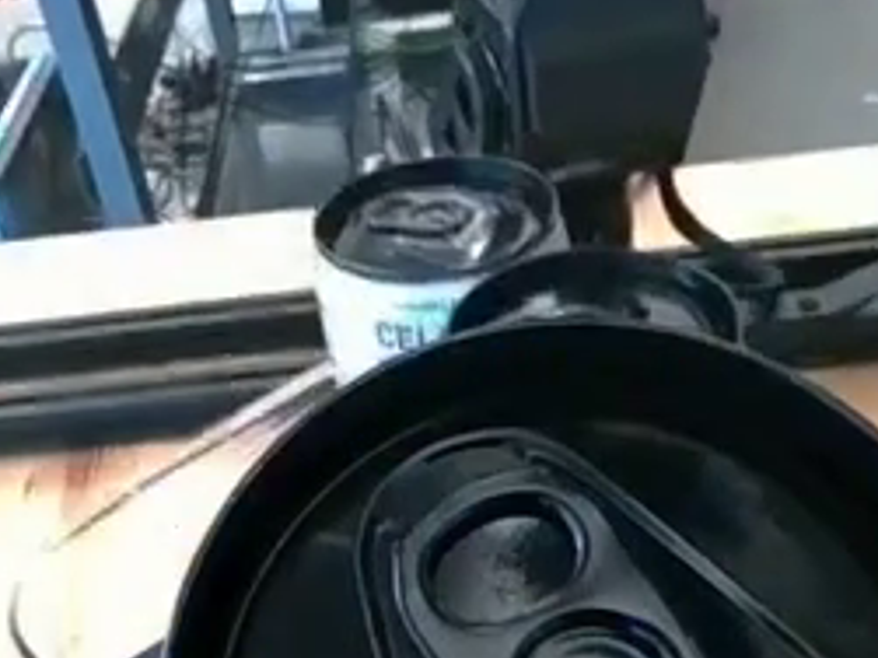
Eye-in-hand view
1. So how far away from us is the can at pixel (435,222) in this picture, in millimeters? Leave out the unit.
264
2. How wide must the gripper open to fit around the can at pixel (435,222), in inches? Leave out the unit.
2.4
